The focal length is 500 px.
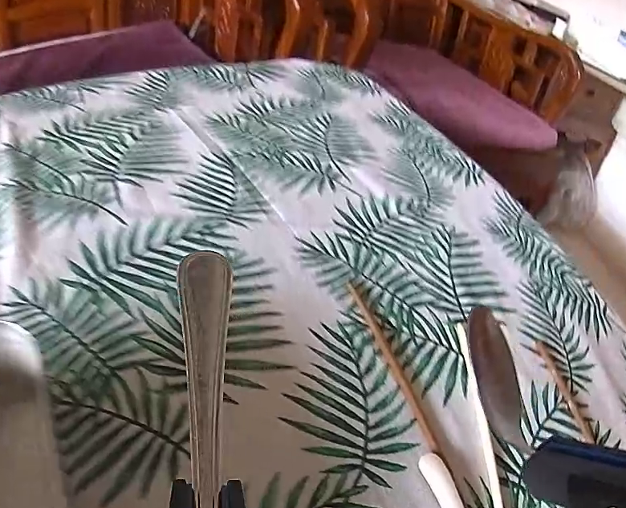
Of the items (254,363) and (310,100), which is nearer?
(254,363)

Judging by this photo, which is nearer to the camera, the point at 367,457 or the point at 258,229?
the point at 367,457

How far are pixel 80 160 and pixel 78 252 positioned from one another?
12.6 centimetres

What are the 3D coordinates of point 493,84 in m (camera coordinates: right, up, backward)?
(0.534, 0.509, -1.320)

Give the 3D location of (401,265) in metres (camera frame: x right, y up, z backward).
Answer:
(0.069, -0.007, -0.380)

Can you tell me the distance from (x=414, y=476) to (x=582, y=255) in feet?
5.331

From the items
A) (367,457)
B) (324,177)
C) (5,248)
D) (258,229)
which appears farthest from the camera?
(324,177)

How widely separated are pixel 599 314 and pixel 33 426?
47.4 cm

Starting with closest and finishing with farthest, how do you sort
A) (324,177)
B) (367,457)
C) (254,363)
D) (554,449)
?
(554,449), (367,457), (254,363), (324,177)

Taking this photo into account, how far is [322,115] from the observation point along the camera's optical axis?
560 millimetres

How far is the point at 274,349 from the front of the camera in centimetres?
28.7

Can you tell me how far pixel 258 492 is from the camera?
21.7 cm

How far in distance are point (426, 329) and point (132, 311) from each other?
0.641 feet

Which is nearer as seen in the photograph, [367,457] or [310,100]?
[367,457]

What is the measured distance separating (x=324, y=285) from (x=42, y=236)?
0.664 ft

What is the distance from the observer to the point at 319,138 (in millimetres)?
511

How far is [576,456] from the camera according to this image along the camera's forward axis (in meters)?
0.144

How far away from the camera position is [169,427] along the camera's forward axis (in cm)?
23.1

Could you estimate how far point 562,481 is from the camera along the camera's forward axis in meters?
0.140

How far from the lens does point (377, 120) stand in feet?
1.931

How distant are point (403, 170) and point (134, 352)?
1.119 ft

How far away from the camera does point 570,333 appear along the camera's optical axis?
0.382 meters

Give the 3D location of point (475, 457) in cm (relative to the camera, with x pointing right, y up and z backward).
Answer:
(10.1, -11.3, -26.5)
